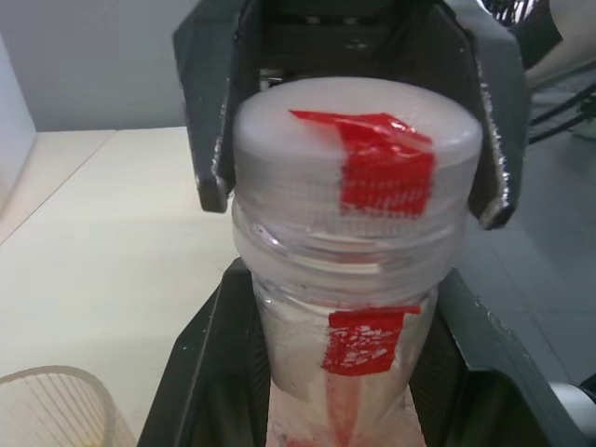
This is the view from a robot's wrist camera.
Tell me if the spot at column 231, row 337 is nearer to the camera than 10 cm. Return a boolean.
true

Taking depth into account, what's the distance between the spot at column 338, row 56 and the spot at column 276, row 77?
1.8 cm

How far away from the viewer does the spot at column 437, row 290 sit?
6.2 cm

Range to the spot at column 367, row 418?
6.7 cm

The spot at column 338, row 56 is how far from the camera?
9.5 cm

